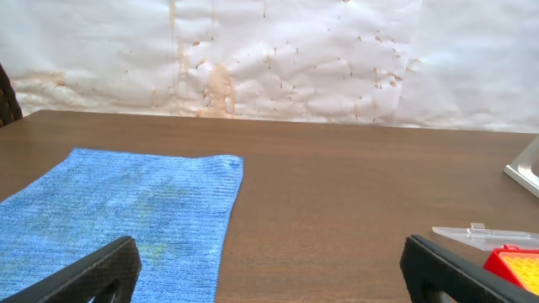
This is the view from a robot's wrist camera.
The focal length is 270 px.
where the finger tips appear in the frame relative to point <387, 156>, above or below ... below
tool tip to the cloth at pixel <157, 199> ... 32 cm
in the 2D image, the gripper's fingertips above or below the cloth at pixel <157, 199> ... below
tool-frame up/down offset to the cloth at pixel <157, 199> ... down 15 cm
